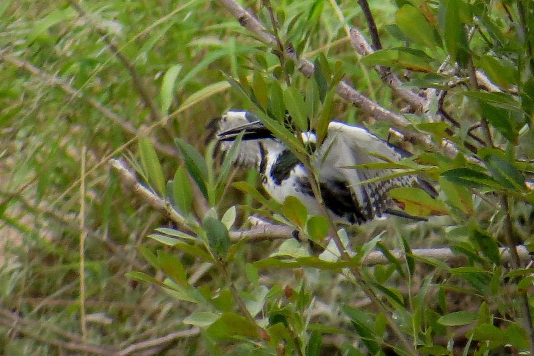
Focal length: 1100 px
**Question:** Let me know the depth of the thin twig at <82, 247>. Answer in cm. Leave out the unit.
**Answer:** 136.1

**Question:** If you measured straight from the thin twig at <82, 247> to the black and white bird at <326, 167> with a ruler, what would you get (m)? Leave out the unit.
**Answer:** 0.382

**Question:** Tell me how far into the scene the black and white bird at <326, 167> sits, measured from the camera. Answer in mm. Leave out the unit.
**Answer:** 1556

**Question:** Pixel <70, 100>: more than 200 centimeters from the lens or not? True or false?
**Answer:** False.

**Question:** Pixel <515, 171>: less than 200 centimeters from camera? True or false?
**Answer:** True.

